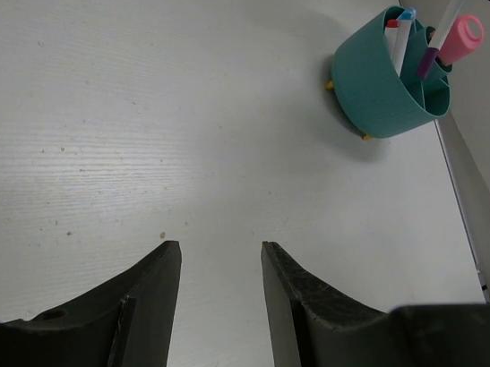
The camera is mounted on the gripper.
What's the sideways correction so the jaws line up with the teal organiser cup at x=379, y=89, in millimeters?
Right by 176 mm
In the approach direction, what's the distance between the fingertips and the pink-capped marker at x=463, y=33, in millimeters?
297 mm
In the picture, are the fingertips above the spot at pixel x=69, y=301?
Yes
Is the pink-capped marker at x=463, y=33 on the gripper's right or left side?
Right
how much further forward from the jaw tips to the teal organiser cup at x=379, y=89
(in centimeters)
28.0 cm
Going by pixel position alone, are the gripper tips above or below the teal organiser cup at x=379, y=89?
Below
